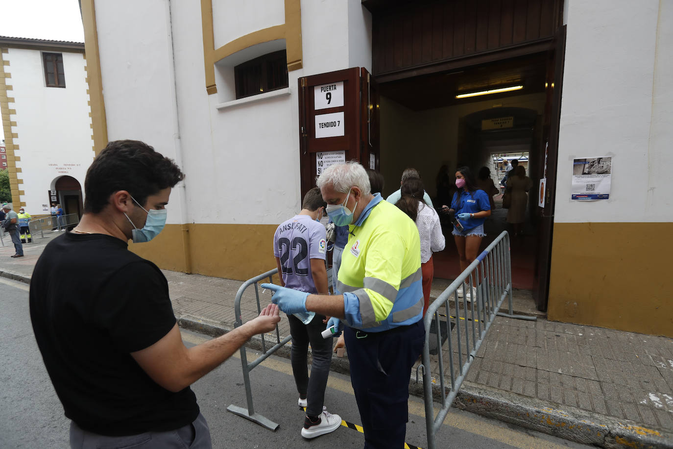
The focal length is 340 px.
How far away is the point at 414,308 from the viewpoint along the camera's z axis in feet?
6.24

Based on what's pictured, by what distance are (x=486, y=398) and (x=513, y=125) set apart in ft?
36.2

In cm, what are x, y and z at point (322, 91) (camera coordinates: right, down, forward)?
(-21, -202, 519)

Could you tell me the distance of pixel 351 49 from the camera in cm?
499

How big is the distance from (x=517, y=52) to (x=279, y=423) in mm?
5123

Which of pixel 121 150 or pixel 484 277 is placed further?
pixel 484 277

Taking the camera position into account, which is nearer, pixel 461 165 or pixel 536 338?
pixel 536 338

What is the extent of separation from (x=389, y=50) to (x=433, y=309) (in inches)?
184

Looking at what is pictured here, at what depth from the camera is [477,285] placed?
303cm

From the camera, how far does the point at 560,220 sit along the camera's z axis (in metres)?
4.03

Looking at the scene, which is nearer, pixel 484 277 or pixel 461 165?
pixel 484 277

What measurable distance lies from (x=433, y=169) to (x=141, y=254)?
8534mm

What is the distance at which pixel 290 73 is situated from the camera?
18.2ft

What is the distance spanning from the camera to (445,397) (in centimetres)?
268

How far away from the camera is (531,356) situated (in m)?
3.45

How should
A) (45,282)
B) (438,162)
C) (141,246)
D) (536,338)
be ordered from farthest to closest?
(438,162)
(141,246)
(536,338)
(45,282)

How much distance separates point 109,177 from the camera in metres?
1.26

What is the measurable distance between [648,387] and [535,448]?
1.26 m

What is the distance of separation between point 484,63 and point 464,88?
366 centimetres

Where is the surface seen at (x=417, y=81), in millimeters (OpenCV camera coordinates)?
(1584, -2806, 6711)

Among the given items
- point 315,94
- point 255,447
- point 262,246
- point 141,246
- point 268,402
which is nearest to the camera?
point 255,447

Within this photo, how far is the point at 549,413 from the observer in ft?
8.57

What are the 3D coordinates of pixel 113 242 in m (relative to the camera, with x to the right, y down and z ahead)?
(-0.81, 0.07, 1.24)
